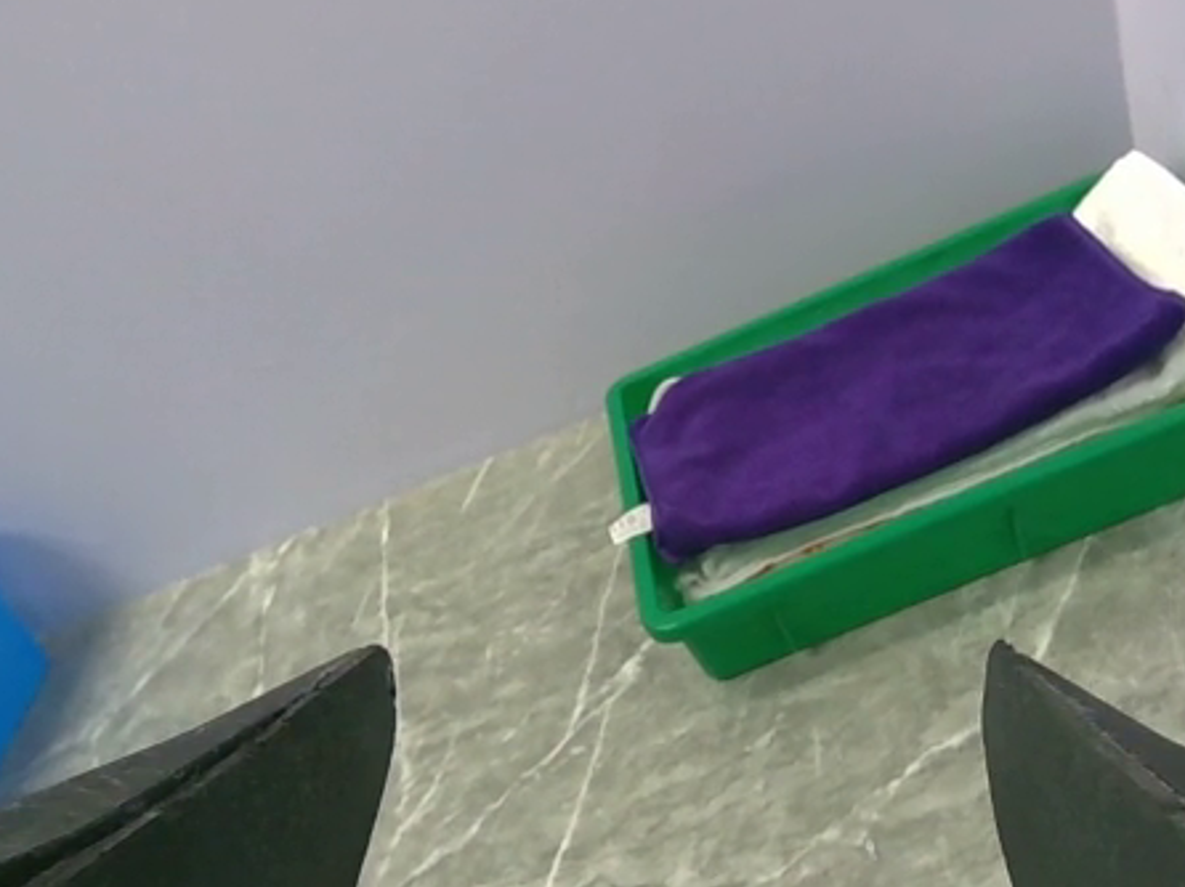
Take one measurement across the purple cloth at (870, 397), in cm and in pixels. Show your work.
Real span ≈ 28.8 cm
Edges: (647, 495), (1141, 280)
Span in the image = sqrt((1141 - 647)^2 + (495 - 280)^2) = 539 px
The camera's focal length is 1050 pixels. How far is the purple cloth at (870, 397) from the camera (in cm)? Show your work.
Depth = focal length * real span / span in the image = 1050 * 28.8 / 539 = 56.1 cm
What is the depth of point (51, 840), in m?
0.080
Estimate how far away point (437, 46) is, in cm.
62.3
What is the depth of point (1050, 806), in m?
0.119
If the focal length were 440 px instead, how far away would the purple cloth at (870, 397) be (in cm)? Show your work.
Depth = focal length * real span / span in the image = 440 * 28.8 / 539 = 23.5 cm
